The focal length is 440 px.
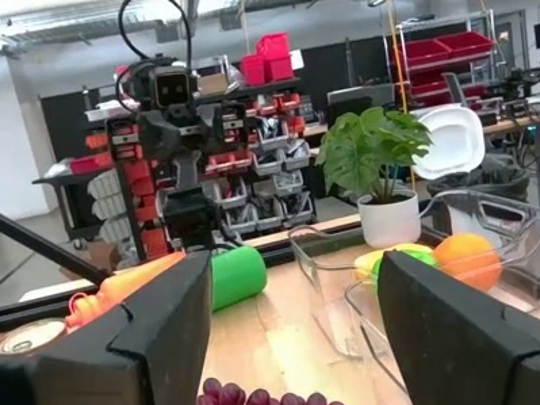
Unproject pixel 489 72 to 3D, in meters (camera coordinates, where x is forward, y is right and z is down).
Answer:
(3.726, 1.841, -1.096)

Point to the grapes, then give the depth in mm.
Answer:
(261,402), 353 mm

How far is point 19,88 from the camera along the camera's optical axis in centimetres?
461.3

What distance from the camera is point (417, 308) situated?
86 millimetres

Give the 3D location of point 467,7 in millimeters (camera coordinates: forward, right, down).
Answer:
(4855, 2177, -2154)

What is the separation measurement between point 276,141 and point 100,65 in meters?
3.226

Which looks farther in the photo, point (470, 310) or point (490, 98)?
point (490, 98)

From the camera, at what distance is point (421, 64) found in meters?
3.636

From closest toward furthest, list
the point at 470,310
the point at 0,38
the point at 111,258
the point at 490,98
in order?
1. the point at 470,310
2. the point at 111,258
3. the point at 490,98
4. the point at 0,38

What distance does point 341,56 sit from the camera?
12.906 feet

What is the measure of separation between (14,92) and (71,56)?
0.732 m

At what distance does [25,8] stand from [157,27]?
125.8 cm

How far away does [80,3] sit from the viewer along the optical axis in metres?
4.160

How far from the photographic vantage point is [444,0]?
484.9 cm

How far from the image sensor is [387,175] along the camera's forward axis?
28.25 inches

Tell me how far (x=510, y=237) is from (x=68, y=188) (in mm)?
3353

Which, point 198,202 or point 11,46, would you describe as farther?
point 11,46

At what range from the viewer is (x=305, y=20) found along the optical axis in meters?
4.771
